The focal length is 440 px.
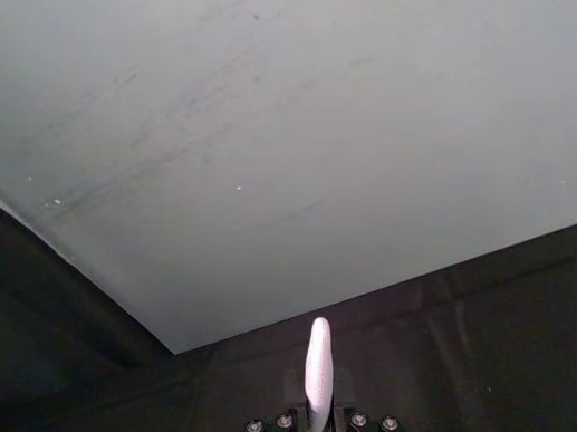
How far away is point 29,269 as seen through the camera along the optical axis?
2.693 feet

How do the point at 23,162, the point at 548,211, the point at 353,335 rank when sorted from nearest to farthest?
the point at 353,335 < the point at 548,211 < the point at 23,162

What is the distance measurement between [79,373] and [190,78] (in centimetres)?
65.0

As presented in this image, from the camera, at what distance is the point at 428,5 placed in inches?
21.62

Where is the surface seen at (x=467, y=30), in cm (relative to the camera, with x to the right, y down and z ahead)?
(22.9, -23.8, 56.1)

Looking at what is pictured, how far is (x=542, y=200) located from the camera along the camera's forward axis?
695 mm

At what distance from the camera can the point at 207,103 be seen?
2.161ft

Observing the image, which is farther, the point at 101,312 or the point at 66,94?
the point at 101,312

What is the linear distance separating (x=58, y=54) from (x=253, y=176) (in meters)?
0.340

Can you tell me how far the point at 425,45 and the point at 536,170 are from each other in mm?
265

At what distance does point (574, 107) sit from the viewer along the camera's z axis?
0.604 meters

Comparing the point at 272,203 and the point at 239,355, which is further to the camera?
the point at 272,203

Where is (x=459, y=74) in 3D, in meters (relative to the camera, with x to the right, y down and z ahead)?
(0.231, -0.192, 0.594)

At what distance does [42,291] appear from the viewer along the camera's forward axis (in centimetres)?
84.1

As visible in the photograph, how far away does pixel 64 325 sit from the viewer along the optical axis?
0.874m

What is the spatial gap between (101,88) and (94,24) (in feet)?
0.309

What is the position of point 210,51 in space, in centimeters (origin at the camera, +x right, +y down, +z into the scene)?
(-10.9, -22.9, 61.3)

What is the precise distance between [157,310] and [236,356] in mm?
530

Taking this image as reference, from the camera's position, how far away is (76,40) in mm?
623

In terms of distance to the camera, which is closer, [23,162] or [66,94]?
[66,94]

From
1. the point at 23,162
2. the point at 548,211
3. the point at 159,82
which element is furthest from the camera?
the point at 23,162

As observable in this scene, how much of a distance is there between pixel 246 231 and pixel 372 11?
0.416 m

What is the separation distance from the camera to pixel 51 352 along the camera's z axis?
0.864 meters
